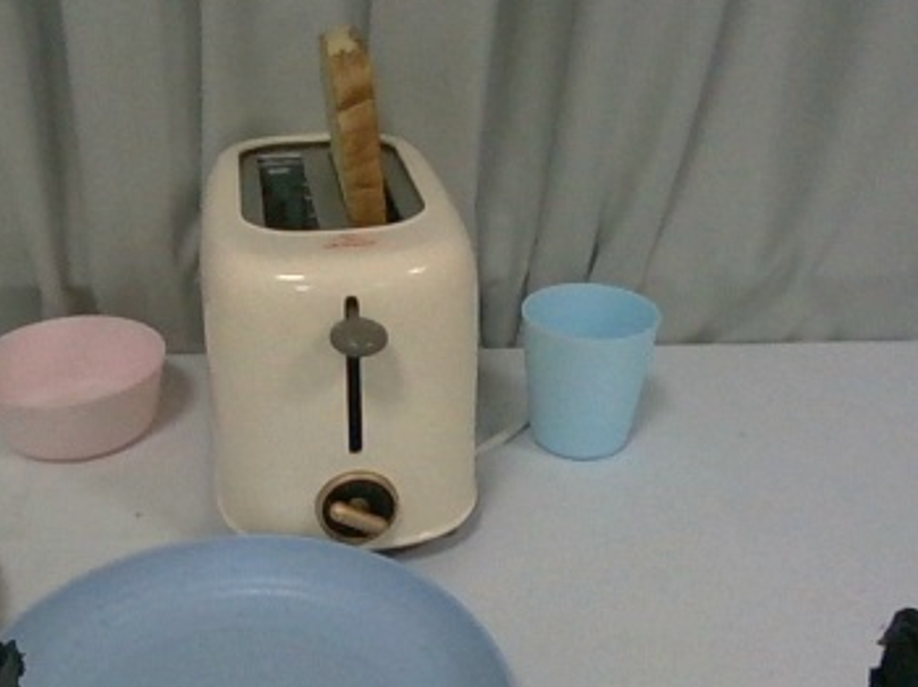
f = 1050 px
Moving straight along its axis, the tool tip reaches the level of the toaster after 34 cm.
